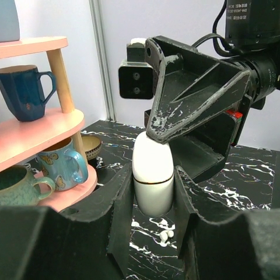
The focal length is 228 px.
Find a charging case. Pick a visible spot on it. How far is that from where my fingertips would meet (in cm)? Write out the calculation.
Where the fingertips would meet: at (153, 171), depth: about 14.9 cm
Charging case: at (153, 166), depth: about 11.9 cm
Forward = object depth - fingertip depth = 11.9 - 14.9 = -3.0 cm
Right of the fingertips: about 0.0 cm
Down from the fingertips: about -0.7 cm
Total distance = sqrt(forward^2 + right^2 + down^2) = sqrt((-3.0)^2 + 0.0^2 + (-0.7)^2) = 3.1 cm
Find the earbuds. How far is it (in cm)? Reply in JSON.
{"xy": [166, 235], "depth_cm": 45.2}
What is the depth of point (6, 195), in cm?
43.1
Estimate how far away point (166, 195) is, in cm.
12.3
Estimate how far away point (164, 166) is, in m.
0.121
